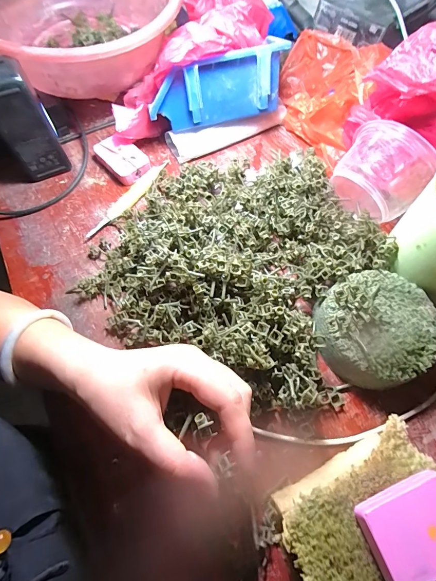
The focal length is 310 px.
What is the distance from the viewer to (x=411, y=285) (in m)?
0.303

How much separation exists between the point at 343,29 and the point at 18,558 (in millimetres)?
674

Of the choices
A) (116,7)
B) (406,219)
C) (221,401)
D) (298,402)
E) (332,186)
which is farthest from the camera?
(116,7)

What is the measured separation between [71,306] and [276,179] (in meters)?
0.280

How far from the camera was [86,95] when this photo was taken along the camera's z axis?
1.193 ft

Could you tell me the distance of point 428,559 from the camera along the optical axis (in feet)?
0.710

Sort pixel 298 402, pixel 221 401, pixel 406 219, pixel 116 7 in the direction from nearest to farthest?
pixel 221 401 → pixel 298 402 → pixel 406 219 → pixel 116 7

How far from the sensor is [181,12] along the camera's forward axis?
0.345 metres

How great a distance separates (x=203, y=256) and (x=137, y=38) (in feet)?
0.807

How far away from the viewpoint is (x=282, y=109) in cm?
42.9

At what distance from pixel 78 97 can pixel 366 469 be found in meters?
0.486

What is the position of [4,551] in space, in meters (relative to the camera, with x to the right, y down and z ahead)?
(-0.118, 0.142, 0.182)

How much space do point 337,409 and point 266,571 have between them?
5.34 inches

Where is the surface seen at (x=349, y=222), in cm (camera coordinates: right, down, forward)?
(15.1, -8.0, 35.1)

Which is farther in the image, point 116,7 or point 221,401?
point 116,7

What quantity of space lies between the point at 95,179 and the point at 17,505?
1.129 feet

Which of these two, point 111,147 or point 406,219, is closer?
point 406,219

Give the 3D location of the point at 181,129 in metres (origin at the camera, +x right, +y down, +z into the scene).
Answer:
(-0.049, -0.214, 0.384)

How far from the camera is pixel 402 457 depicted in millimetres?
258

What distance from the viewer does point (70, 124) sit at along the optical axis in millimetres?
411

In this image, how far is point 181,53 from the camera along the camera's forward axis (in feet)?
0.996

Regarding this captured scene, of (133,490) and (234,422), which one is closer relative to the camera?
(234,422)

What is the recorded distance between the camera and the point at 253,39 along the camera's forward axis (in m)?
0.340
